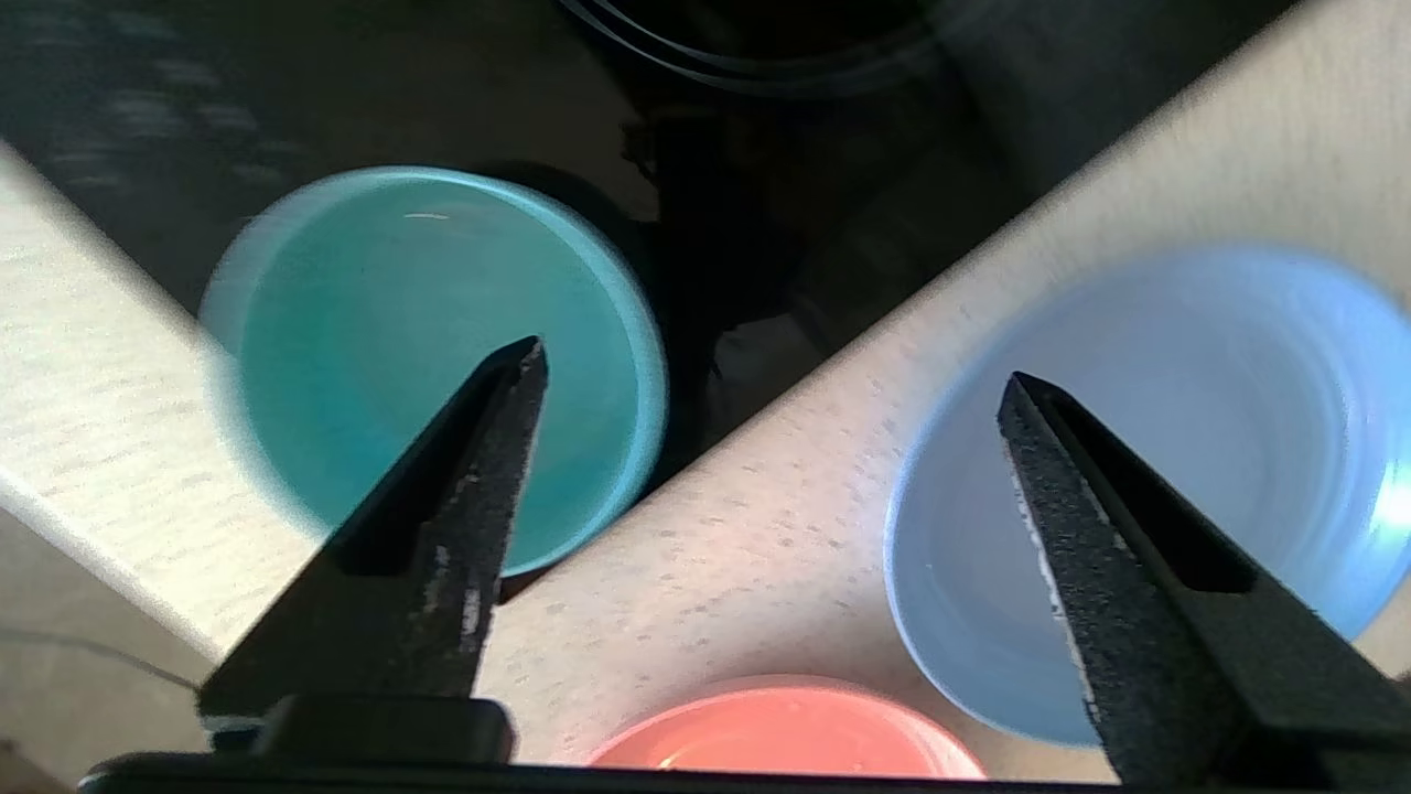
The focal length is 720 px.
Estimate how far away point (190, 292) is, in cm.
22.7
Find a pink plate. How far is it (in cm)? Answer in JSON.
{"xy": [788, 739], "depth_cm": 30.0}
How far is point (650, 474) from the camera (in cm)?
26.1
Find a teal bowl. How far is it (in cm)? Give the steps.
Pixel: (364, 332)
Opposite edges: (198, 312), (667, 413)
Size in the image = √((667 − 198)² + (413 − 312)²) = 480 px
True size ≈ 15.5 cm
Distance from the camera = focal length × true size / size in the image = 720 × 15.5 / 480 = 23.2 cm
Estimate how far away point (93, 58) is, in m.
0.200
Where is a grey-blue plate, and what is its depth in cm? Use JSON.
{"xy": [1191, 441], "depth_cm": 27.0}
